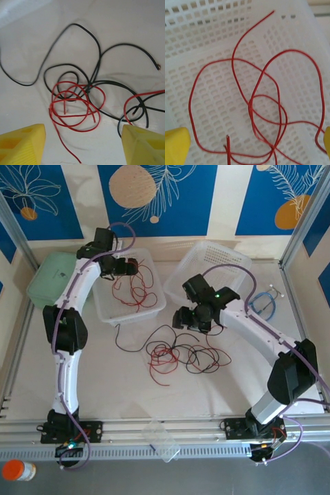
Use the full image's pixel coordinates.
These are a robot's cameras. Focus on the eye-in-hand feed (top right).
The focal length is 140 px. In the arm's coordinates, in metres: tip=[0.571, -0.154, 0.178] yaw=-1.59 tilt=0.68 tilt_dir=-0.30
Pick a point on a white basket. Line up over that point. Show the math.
White basket: pixel (175, 24)
Where the gripper would land: (237, 120)
Offset right in the picture: about -0.086 m
Offset up in the picture: about 0.122 m
Picture right, in the arm's axes = (cos(yaw), sin(yaw)) = (cos(-1.59), sin(-1.59)) = (-0.019, -1.000)
Picture up, in the arm's axes = (-sin(yaw), cos(yaw)) = (1.000, -0.019)
Move = offset right * picture right + offset up * picture up = -0.086 * (-0.019, -1.000) + 0.122 * (1.000, -0.019) = (0.124, 0.084) m
Target = tip + move = (0.571, -0.154) + (0.124, 0.084) = (0.695, -0.070) m
Length of the move = sqrt(0.124^2 + 0.084^2) = 0.150 m
Lined up already (within 0.02 m)? 0.150 >= 0.02, so no
